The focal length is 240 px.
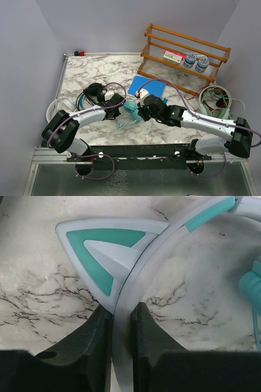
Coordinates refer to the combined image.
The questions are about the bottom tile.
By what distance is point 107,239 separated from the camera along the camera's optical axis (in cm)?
11.7

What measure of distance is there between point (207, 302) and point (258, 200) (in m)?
0.07

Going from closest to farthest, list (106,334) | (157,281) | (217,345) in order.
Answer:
(106,334) → (157,281) → (217,345)

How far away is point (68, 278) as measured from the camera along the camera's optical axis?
14.5cm

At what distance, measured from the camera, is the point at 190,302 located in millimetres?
158

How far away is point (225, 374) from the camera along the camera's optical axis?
33 millimetres

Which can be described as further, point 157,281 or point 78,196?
point 157,281

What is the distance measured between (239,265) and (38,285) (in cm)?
12.4

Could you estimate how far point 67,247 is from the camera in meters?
0.12

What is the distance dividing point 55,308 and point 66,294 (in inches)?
0.44

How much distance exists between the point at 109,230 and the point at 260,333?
0.426 ft

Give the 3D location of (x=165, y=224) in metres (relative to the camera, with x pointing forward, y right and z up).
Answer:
(0.113, 0.017, 0.033)

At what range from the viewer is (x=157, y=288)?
0.15m

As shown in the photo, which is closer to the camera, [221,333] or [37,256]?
[37,256]

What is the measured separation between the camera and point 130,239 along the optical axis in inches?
4.56

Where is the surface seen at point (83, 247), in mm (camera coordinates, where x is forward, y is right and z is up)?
(117, -23, 22)

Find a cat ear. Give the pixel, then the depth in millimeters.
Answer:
(100, 246), 117 millimeters

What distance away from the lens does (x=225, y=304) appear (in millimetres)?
161
